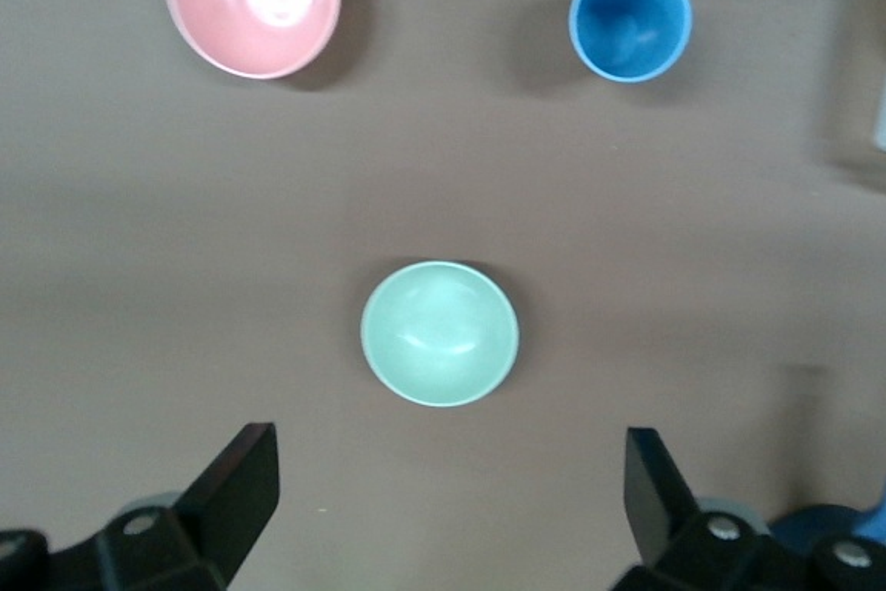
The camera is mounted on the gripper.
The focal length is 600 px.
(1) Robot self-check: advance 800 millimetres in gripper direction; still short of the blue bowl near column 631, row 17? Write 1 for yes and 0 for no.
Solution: 0
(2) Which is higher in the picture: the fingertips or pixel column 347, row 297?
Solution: pixel column 347, row 297
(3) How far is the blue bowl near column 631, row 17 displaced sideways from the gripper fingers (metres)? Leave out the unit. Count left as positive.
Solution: -0.130
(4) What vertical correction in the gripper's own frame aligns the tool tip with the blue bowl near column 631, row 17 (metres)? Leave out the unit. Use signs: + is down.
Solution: -0.195
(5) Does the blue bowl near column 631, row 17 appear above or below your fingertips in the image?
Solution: above
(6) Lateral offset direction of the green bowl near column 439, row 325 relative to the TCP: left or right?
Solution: left
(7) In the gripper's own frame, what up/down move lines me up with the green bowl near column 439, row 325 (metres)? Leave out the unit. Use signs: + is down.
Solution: 0.085
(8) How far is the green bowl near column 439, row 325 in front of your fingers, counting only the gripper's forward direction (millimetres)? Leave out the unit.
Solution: 403
